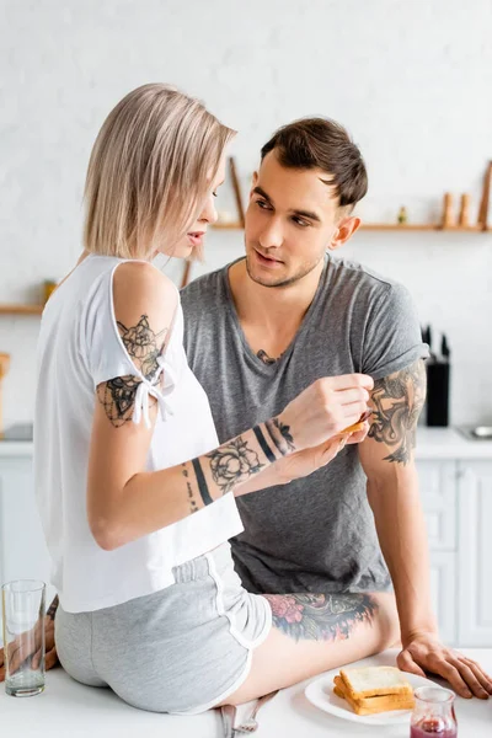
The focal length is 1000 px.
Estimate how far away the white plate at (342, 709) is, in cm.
153.8
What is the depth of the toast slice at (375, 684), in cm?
154.4
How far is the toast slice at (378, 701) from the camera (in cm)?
150.8
